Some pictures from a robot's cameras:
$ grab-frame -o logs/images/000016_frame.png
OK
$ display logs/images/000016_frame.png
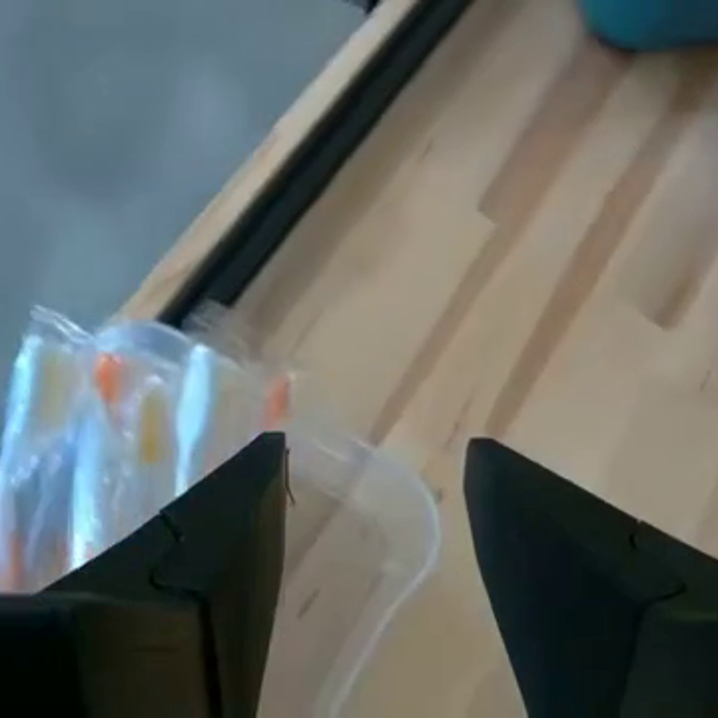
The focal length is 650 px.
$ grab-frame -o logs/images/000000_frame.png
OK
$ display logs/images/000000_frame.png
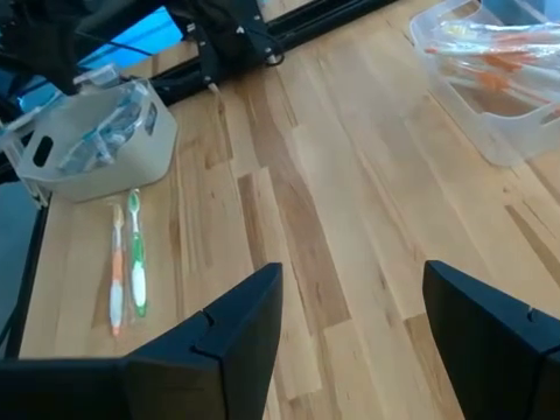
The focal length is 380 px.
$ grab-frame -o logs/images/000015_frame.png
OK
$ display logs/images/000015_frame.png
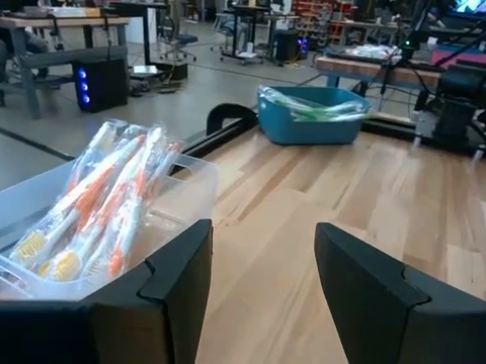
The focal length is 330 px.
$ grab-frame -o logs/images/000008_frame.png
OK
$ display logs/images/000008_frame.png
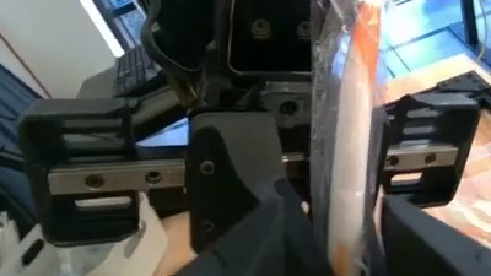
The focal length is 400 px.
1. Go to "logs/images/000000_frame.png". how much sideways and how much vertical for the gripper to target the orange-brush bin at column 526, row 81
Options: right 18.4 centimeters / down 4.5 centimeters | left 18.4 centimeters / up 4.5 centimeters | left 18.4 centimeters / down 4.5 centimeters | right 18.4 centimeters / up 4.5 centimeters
right 18.4 centimeters / up 4.5 centimeters
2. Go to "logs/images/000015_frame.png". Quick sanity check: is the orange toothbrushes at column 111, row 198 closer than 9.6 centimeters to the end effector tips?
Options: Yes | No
No
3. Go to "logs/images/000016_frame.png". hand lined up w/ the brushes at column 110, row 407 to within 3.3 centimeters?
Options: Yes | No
No
